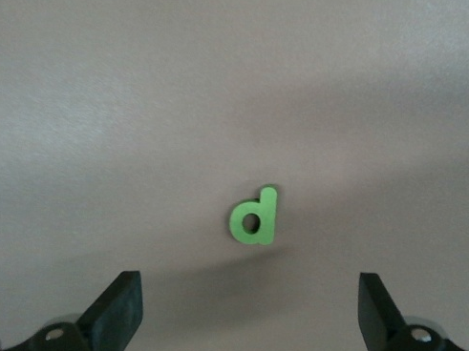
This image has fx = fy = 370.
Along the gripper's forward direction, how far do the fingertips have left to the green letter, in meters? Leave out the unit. 0.040
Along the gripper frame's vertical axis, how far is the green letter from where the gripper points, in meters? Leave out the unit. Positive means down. -0.029
